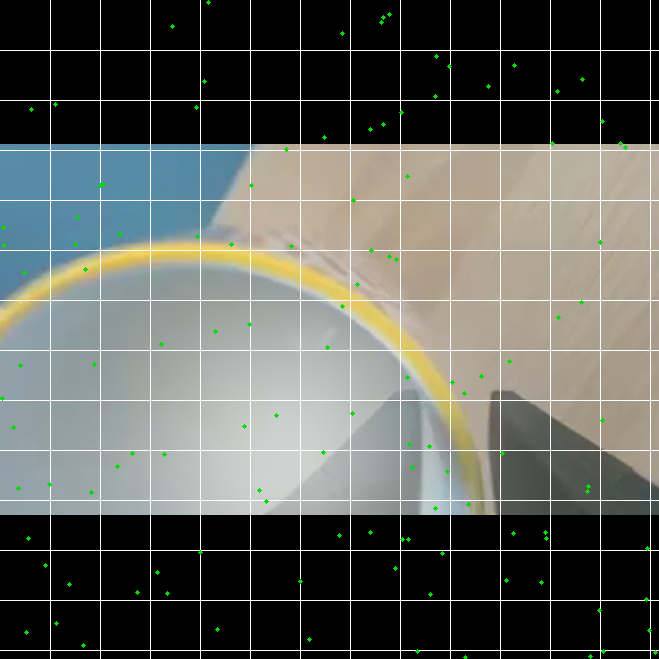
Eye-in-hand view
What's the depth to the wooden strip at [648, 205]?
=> 17.8 cm
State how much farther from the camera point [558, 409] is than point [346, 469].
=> 12.1 cm
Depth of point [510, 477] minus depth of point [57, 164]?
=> -15.3 cm
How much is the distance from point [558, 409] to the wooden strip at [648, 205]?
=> 6.9 cm
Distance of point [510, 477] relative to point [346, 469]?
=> 2.6 cm
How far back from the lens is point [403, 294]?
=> 19.1 cm
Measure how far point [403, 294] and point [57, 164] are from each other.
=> 14.0 cm
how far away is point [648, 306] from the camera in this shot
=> 18.6 cm
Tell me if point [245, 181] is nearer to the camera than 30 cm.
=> yep
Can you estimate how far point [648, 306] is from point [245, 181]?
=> 12.9 cm
